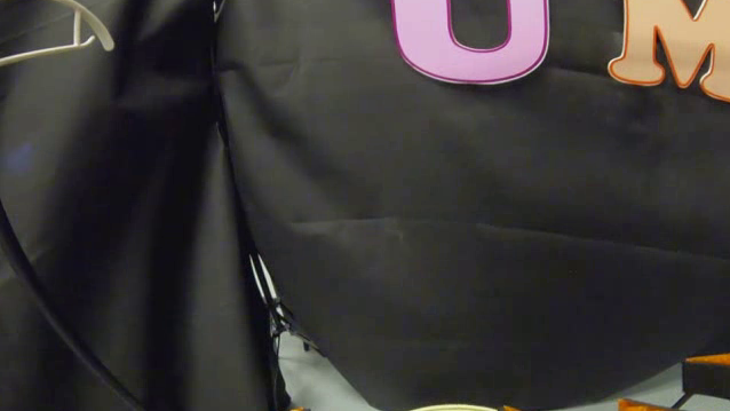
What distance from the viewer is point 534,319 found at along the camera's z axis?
2.146 ft

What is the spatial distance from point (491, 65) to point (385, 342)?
0.669 m

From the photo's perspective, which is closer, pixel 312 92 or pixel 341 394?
pixel 312 92

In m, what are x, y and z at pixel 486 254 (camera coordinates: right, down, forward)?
(0.217, 0.097, 0.622)

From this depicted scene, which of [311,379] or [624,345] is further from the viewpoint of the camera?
[311,379]

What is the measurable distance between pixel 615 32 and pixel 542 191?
0.339 metres

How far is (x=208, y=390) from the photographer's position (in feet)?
2.018

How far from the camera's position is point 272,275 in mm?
766

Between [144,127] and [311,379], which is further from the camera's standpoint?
[311,379]

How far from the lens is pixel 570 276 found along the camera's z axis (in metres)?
0.597

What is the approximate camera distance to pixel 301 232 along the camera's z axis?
687 mm

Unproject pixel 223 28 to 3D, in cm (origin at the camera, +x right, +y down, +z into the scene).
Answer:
(-27.6, -39.4, 59.5)

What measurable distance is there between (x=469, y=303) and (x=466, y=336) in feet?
0.335

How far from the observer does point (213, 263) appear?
0.647 meters

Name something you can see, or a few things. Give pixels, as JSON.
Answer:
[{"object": "black curved pole", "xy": [41, 297]}, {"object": "bare white hanger", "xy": [14, 45]}]

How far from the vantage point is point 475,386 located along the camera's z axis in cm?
78.3

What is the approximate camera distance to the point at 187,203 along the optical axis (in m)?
0.599

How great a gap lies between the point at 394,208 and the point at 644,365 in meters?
0.726
